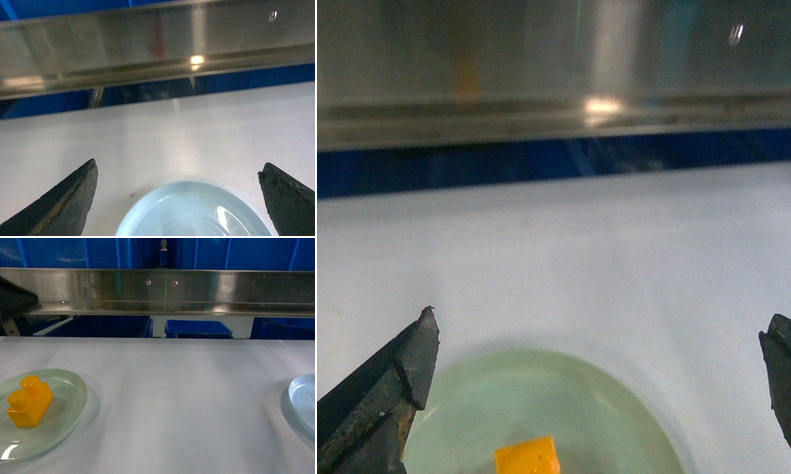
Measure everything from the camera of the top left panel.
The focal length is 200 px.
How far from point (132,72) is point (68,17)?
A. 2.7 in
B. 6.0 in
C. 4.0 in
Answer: C. 4.0 in
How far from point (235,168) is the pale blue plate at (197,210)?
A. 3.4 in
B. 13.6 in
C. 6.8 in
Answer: A. 3.4 in
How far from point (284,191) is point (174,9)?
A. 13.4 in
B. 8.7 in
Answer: B. 8.7 in
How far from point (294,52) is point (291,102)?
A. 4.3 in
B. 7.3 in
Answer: A. 4.3 in
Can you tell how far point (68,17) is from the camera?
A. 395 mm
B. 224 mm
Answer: B. 224 mm
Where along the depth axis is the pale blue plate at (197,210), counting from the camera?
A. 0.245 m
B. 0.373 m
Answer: A. 0.245 m
